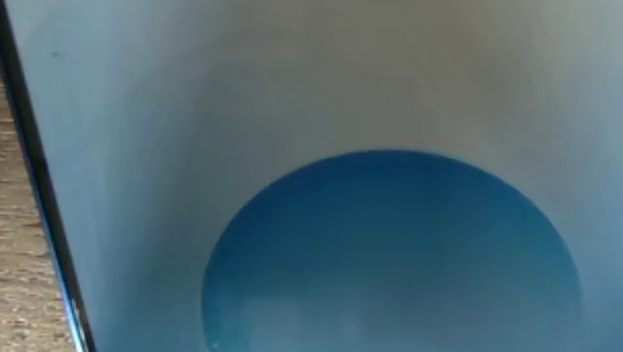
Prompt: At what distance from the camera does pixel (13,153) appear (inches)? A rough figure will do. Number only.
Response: 4

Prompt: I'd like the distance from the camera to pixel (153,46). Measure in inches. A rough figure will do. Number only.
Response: 3

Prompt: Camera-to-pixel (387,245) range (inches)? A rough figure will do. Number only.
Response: 3

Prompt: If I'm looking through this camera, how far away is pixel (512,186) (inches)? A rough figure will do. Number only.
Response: 3

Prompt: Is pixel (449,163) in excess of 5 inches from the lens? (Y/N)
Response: N.

